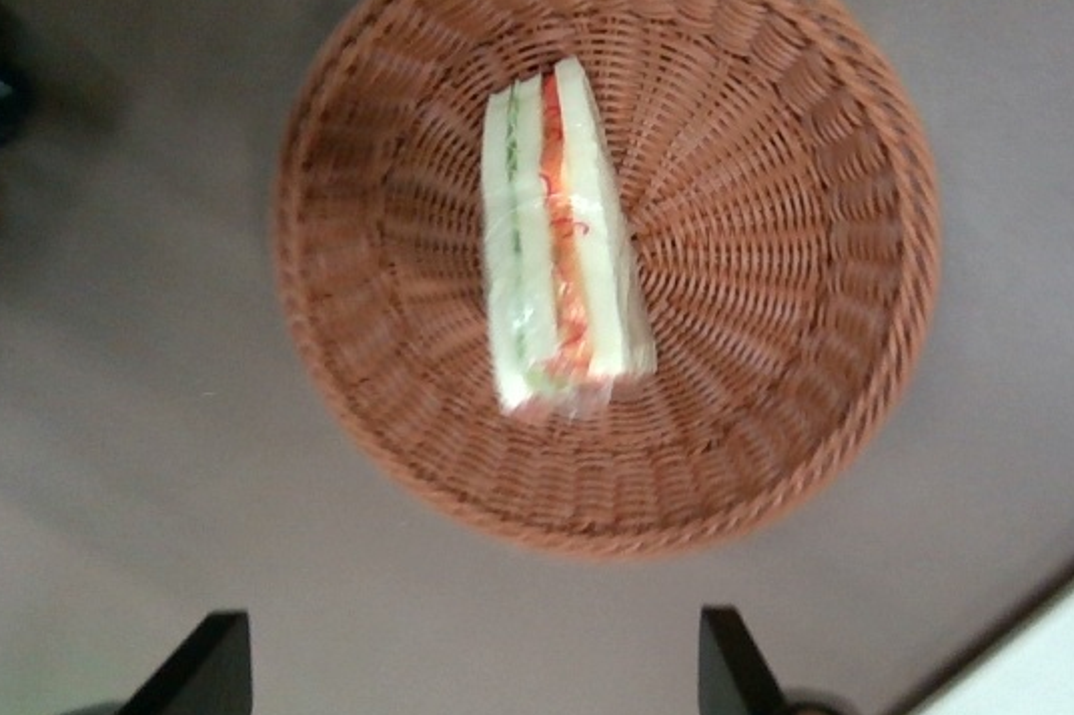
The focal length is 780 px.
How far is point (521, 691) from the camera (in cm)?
48.8
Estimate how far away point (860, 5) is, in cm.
34.4
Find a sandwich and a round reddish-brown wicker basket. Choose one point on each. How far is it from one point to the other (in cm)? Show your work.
Sandwich: pixel (558, 243), depth ≈ 29.7 cm
Round reddish-brown wicker basket: pixel (780, 189), depth ≈ 36.3 cm
Offset across the image ≈ 10.6 cm
Depth offset = 36.3 − 29.7 = 6.6 cm
Total distance = √(offset across the image² + depth offset²) = √(10.6² + 6.6²) = 12.5 cm
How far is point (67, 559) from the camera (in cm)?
49.3
